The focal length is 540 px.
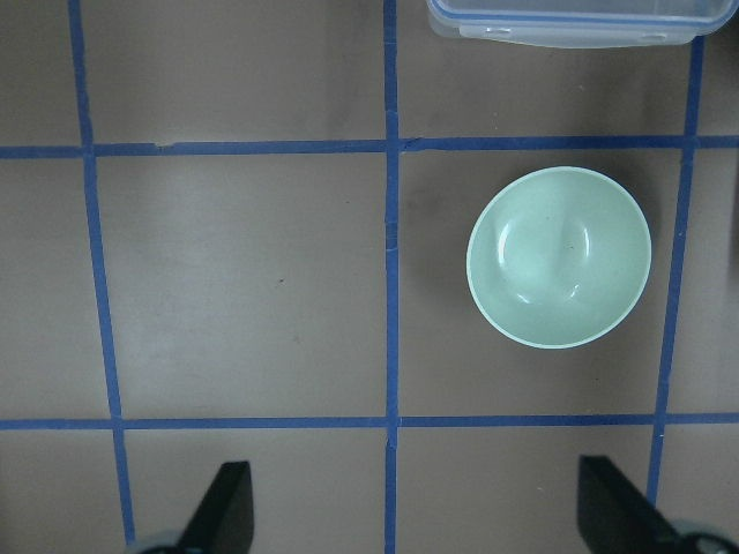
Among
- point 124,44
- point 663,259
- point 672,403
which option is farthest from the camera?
point 672,403

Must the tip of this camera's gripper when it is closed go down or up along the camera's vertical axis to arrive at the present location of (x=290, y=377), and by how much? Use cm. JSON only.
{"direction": "down", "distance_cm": 2.9}

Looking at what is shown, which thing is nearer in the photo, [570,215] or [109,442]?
[570,215]

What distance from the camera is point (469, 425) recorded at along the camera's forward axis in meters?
0.478

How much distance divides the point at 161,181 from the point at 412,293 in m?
0.225

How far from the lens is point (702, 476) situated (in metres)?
0.488

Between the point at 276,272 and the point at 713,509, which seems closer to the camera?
the point at 276,272

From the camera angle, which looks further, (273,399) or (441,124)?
(273,399)

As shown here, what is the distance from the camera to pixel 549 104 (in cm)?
42.0

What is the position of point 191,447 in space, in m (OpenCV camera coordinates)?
(-0.161, 0.151, 0.481)

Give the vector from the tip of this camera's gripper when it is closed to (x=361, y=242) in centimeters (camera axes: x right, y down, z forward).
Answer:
(-2.0, -8.7, 28.3)

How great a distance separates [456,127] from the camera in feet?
1.391

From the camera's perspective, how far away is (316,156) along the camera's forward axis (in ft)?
1.406

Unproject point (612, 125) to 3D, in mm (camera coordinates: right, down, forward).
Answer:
(191, -122, 423)

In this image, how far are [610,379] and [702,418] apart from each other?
9.4 cm

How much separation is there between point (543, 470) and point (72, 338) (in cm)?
43.2

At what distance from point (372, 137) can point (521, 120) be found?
0.388 ft

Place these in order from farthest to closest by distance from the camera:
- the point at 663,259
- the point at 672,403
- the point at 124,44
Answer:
the point at 672,403
the point at 663,259
the point at 124,44

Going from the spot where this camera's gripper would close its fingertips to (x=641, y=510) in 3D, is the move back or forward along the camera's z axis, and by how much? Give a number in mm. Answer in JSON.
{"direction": "back", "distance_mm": 45}

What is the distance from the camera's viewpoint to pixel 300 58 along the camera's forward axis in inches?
16.28

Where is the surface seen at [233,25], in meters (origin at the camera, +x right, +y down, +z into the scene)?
(-0.105, -0.193, 0.409)

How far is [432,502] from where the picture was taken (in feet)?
1.621

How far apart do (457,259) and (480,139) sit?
0.098m

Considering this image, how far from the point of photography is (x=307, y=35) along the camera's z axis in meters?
0.410

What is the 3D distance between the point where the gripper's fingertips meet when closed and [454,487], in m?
0.362

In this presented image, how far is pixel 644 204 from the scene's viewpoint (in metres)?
0.436

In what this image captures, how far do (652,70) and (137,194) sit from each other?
419 millimetres
